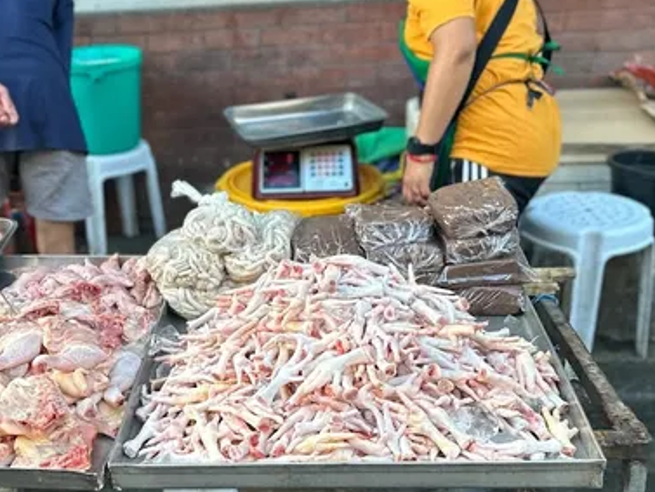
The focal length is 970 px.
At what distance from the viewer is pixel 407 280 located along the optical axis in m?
2.93

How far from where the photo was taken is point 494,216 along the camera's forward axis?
3.01 meters

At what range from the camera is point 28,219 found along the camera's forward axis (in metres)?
5.18

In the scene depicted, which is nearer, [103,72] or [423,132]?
[423,132]

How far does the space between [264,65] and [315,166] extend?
227cm

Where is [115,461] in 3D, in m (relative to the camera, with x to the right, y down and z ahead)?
(-0.51, 0.52, 2.28)

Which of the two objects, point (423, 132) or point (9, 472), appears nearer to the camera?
point (9, 472)

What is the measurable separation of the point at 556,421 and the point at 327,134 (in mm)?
1984

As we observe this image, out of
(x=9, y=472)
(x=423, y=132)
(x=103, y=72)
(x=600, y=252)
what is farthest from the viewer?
(x=103, y=72)

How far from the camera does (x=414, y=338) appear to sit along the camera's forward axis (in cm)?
261

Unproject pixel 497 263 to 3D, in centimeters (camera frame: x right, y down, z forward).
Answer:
(50, 6, 297)

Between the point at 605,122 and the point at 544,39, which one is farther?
the point at 605,122

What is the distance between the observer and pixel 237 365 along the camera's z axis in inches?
100

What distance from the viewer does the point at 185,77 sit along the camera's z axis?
248 inches

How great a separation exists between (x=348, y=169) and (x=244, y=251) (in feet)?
3.99

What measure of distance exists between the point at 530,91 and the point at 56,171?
7.38 ft

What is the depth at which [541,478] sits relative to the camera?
2.24 m

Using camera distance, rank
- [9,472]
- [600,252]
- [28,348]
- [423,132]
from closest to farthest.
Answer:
[9,472], [28,348], [423,132], [600,252]

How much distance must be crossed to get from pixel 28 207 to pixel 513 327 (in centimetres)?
283

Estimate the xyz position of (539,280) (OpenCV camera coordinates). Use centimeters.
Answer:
(63, 11, 303)

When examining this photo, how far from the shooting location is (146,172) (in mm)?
6194

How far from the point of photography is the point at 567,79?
20.7ft

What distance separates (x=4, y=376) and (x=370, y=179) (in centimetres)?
214
